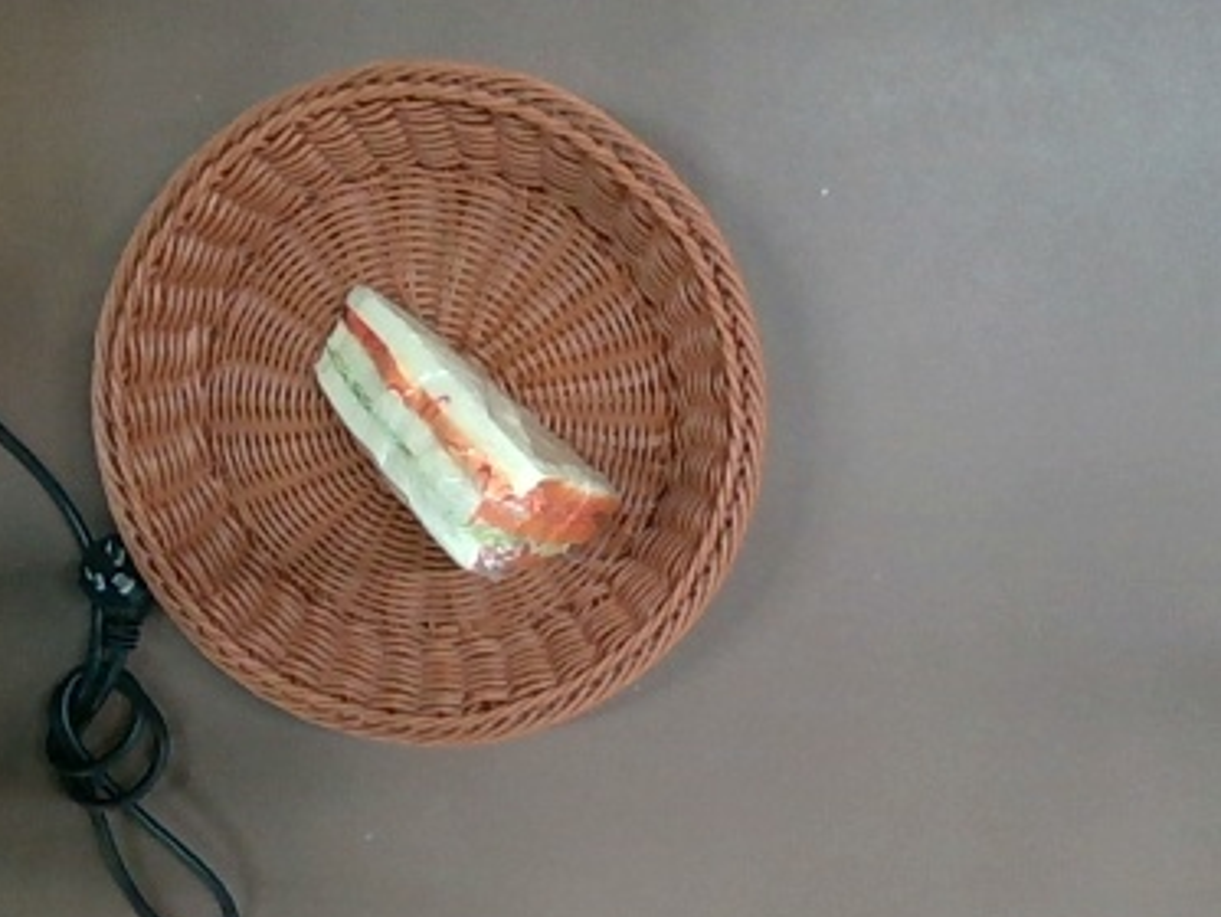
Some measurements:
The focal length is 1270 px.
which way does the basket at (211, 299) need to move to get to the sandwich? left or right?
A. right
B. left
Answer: A
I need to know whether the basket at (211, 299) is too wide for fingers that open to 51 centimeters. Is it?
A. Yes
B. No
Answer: B
